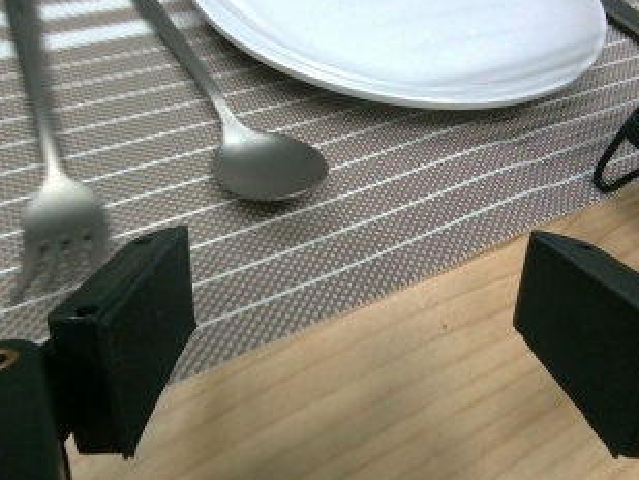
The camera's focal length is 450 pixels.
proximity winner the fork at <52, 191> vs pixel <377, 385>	Pixel <377, 385>.
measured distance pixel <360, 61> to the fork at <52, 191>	0.13m.
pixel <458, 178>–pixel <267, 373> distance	0.10m.
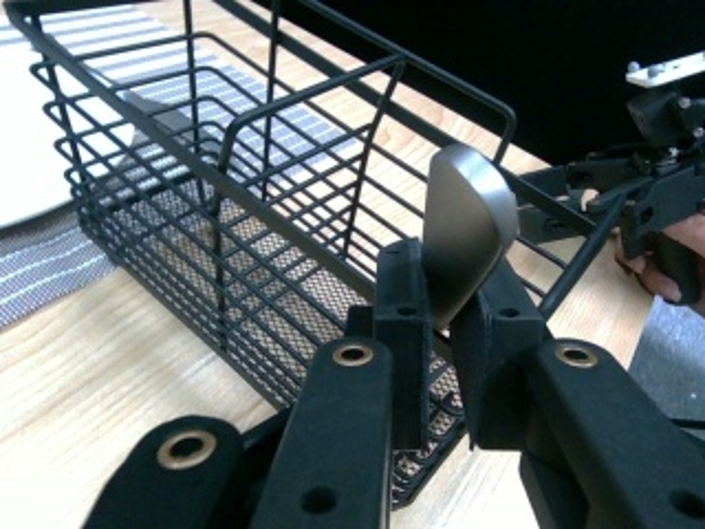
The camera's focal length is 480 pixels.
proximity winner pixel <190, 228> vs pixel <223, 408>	Pixel <223, 408>.
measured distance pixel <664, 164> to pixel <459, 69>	1.13m.
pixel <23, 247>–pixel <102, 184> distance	0.06m.
